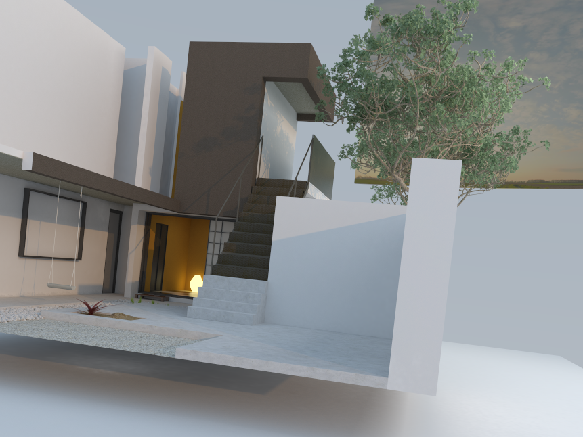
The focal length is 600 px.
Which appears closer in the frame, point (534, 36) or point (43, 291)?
point (43, 291)

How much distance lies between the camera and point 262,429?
20.5 feet

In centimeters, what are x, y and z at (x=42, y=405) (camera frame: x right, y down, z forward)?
(-270, 202, 626)

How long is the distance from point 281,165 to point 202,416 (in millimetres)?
9552

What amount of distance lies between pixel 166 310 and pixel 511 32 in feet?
59.9

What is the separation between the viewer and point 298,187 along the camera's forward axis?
1299cm

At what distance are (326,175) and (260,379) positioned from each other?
7.21m

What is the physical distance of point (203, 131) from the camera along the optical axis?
43.7ft

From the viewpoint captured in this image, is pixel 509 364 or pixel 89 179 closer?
pixel 89 179

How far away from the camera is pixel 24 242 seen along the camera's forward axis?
11.0 metres

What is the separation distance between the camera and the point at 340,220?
1031 centimetres

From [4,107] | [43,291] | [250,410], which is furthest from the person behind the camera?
[43,291]

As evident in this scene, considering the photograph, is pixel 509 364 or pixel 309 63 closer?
pixel 309 63

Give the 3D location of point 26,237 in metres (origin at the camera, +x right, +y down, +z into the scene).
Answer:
(-5.00, 0.35, 11.20)

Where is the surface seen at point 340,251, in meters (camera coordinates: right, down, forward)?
(0.85, 0.58, 10.25)

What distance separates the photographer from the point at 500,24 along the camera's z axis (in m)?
23.4

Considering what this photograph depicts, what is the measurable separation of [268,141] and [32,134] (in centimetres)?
508

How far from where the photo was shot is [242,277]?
10.8 m

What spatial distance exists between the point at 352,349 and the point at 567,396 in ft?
16.4

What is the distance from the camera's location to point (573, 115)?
21.5 meters

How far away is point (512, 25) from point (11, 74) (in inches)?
733

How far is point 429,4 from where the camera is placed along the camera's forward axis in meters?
24.7

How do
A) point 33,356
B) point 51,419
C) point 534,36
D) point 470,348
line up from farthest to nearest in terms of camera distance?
point 534,36 → point 470,348 → point 33,356 → point 51,419
